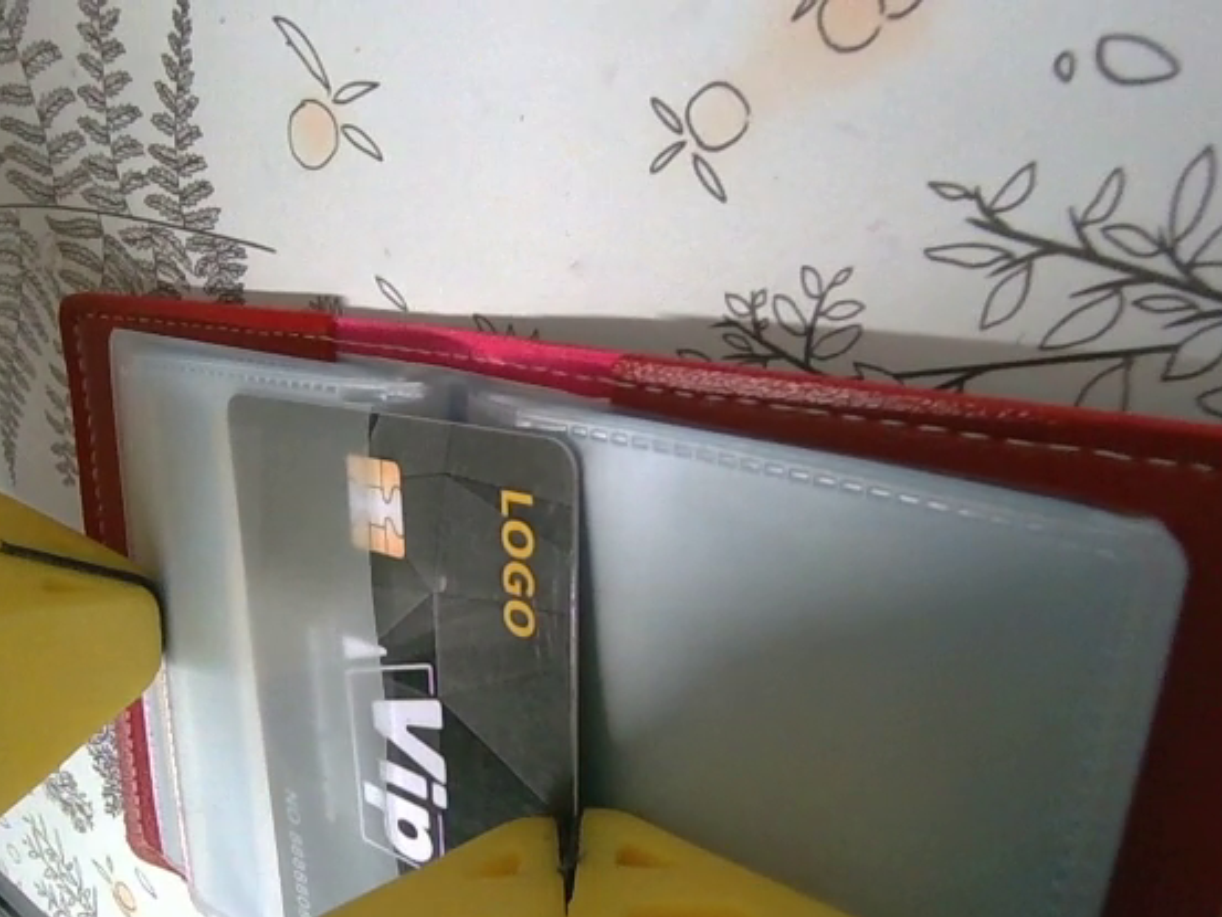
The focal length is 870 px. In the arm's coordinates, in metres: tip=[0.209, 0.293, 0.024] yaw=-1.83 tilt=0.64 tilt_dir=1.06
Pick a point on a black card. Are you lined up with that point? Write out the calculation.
Black card: pixel (440, 641)
Going straight down, the gripper lands at: (627, 801)
Error right in the image ≈ -0.017 m
Error up in the image ≈ 0.021 m
Image right, in the arm's axes = (cos(yaw), sin(yaw)) = (cos(-1.83), sin(-1.83)) = (-0.256, -0.967)
Image up, in the arm's axes = (-sin(yaw), cos(yaw)) = (0.967, -0.256)
Move = error right · image right + error up · image up = -0.017 · (-0.256, -0.967) + 0.021 · (0.967, -0.256) = (0.025, 0.011) m
New position = tip + move = (0.209, 0.293) + (0.025, 0.011) = (0.234, 0.304) m
Distance to move = √(0.025² + 0.011²) = 0.027 m
Lined up (within 0.02 m)? 0.027 ≥ 0.02, so no
